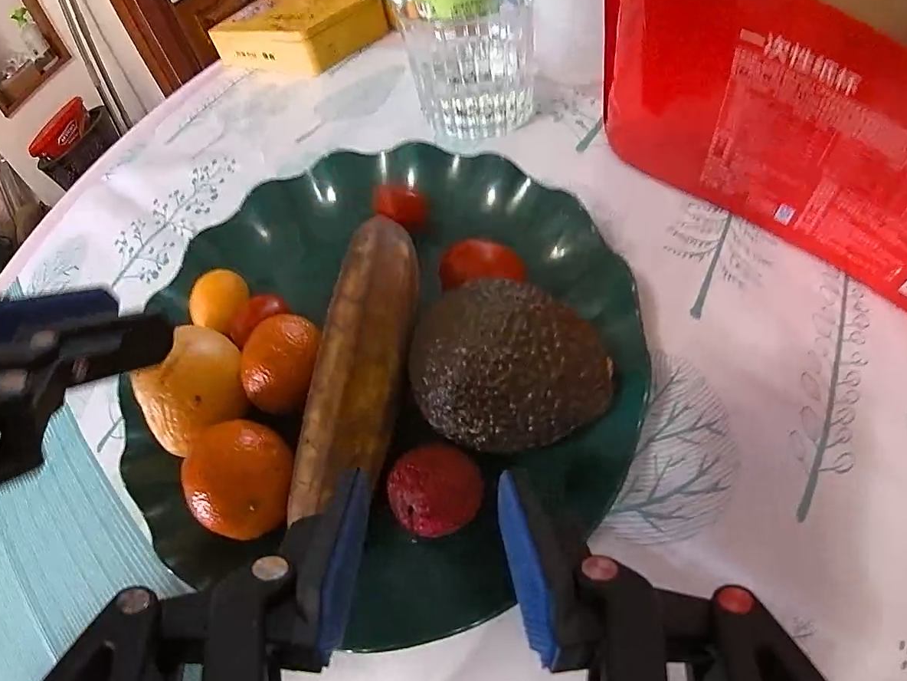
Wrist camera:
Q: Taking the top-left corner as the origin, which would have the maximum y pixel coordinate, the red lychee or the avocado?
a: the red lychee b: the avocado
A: a
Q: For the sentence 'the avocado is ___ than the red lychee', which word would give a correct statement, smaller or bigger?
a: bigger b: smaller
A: a
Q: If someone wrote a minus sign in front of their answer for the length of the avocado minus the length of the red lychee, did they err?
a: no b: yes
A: b
